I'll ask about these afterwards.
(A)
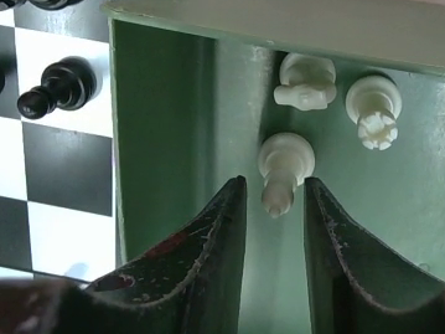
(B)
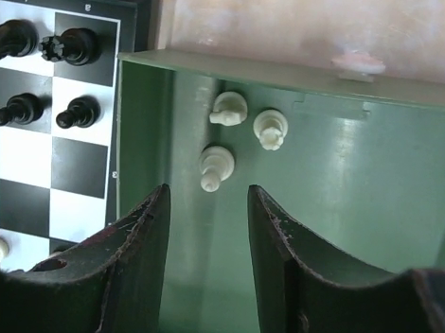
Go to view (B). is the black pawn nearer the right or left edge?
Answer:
Left.
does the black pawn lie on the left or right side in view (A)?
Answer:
Left.
